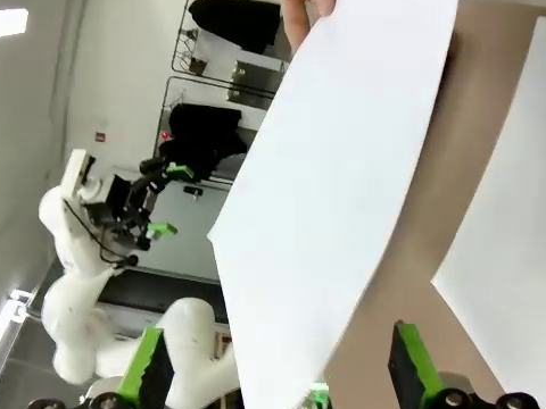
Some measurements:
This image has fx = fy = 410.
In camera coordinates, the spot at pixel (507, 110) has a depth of 342 mm.
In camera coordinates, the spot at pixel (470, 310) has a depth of 348 mm.
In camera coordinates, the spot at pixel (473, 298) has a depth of 347 mm.
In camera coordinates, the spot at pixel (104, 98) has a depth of 4441 mm.
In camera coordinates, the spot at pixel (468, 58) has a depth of 415 mm.
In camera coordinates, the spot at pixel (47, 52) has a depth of 3447 mm.
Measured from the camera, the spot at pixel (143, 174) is 625 mm away.
